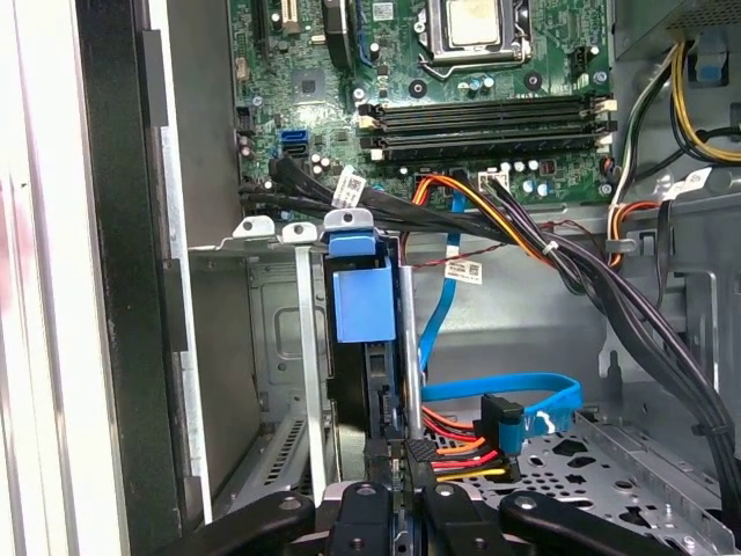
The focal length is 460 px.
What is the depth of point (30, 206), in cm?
32.9
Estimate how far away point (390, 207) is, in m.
0.237
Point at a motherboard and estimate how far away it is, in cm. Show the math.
Location: (397, 89)
Endpoints: (235, 102), (614, 102)
Size in pixels = 614 - 235 = 379 px
Actual size ~ 24.0 cm
Depth = focal length * actual size / size in pixels = 460 * 24.0 / 379 = 29.1 cm
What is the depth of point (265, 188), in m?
0.294
